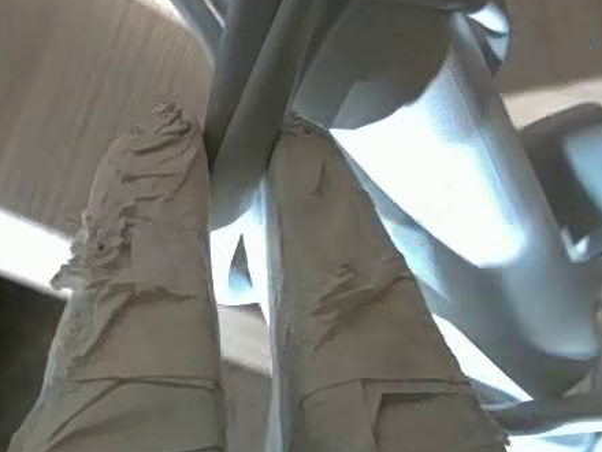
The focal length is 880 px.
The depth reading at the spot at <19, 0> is 23.9 cm.
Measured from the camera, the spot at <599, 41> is 24.5 cm away.
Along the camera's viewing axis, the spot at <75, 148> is 24.8 cm out.
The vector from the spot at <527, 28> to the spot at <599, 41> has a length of 2.7 cm.
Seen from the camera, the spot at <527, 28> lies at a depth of 26.6 cm.
